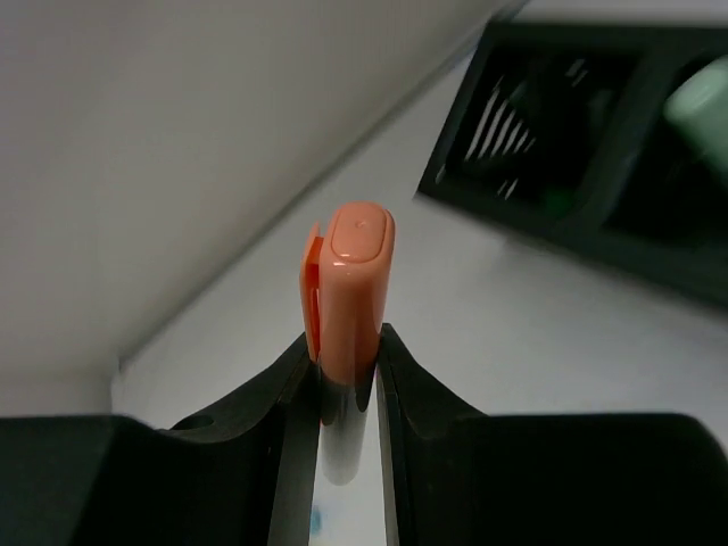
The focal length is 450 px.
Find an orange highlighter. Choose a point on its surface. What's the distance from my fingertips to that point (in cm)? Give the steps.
Where the fingertips would meet: pixel (350, 334), depth ≈ 14.9 cm
Orange highlighter: pixel (347, 262), depth ≈ 9.2 cm
Ahead = object depth - fingertip depth = 9.2 - 14.9 = -5.7 cm
Right of the fingertips ≈ 0.1 cm
Down from the fingertips ≈ -2.2 cm
Total distance = √(ahead² + right² + down²) = √((-5.7)² + 0.1² + (-2.2)²) = 6.1 cm
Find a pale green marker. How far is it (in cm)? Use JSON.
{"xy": [696, 108], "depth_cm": 17.4}
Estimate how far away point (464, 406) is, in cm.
8.1
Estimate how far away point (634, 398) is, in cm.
28.5
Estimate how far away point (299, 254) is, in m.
0.52
